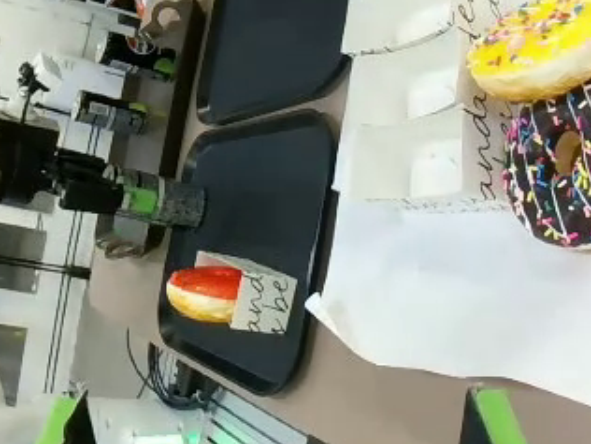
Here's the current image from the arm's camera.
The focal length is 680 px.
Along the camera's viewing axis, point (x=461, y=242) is 402 millimeters out.
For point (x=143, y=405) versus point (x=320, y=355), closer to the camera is point (x=320, y=355).
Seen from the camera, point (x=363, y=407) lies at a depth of 478 millimeters.
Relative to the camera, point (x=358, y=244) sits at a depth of 485 millimeters.
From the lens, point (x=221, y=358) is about 671 millimeters away.
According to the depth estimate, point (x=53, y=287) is 4235 millimeters from the camera.
